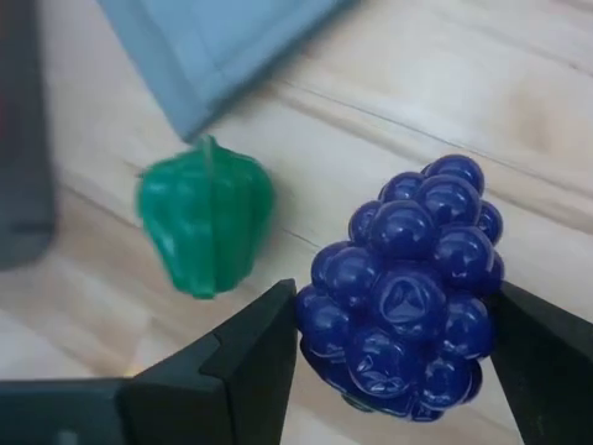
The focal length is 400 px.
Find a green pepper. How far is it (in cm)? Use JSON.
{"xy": [206, 197], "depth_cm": 13.1}
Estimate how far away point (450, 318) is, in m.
0.082
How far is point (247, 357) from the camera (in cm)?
6.6
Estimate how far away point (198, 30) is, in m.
0.164
